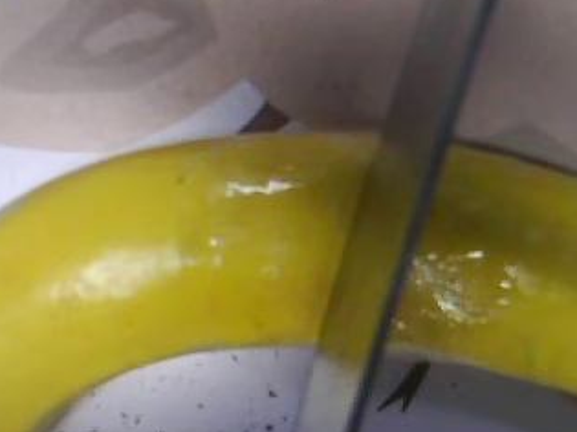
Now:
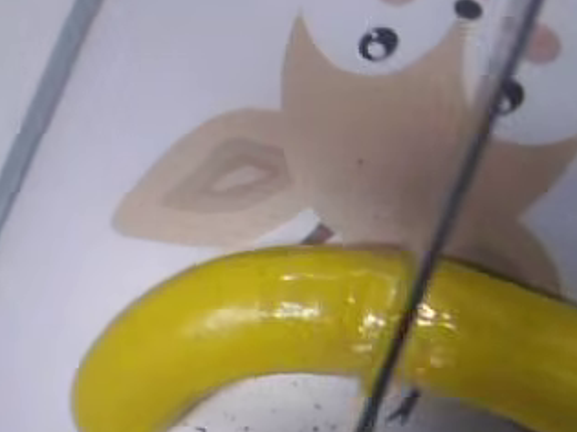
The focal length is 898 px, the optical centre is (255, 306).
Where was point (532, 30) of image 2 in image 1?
out of view
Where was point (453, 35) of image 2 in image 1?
out of view
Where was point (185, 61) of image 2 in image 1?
out of view
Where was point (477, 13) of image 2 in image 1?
out of view
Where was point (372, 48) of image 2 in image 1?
out of view
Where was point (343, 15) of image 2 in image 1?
out of view
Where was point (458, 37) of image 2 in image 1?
out of view
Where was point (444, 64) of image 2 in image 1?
out of view
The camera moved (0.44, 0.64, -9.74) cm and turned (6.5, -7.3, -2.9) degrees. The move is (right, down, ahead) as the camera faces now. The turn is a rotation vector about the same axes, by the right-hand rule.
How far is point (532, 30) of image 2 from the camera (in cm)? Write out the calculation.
Match in image 1: out of view, so can't triangulate
Depth by eye ≈ 24.9 cm
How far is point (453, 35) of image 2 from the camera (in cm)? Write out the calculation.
Match in image 1: out of view, so can't triangulate
Depth by eye ≈ 25.2 cm
